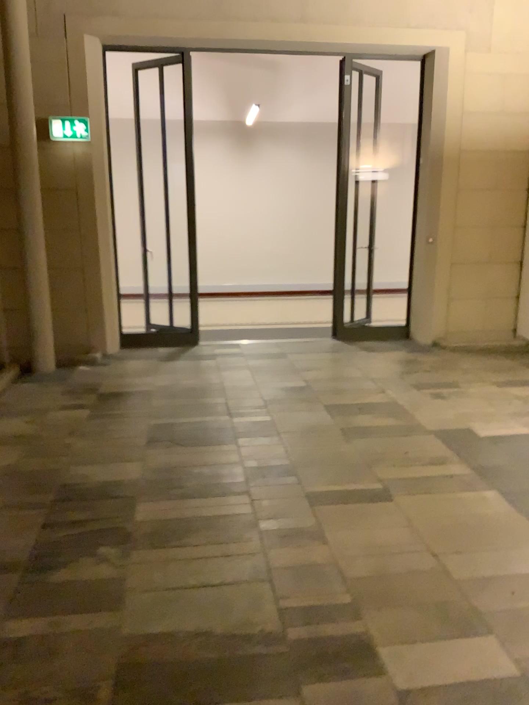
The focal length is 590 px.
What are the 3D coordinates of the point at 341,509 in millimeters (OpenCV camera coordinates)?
(404, 851, 3053)

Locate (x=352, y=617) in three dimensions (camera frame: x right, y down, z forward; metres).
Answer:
(0.34, 1.04, 2.25)

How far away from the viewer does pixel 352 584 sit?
8.02ft

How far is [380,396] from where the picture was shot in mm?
4895

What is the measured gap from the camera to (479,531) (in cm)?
286

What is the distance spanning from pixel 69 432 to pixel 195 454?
97 centimetres

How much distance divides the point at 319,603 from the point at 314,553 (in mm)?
343

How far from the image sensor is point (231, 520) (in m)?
2.94

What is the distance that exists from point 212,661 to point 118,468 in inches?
65.8

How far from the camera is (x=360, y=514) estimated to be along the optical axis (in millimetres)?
3000

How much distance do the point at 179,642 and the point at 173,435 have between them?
1981 millimetres

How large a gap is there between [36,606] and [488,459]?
268 centimetres

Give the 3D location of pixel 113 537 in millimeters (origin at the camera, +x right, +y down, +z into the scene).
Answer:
(-708, 906, 2783)

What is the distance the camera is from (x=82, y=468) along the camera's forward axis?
3500 millimetres

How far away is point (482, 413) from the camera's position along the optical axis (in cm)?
449

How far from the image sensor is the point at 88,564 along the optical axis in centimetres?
257

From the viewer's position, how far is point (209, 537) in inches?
110

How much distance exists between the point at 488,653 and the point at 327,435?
206 cm
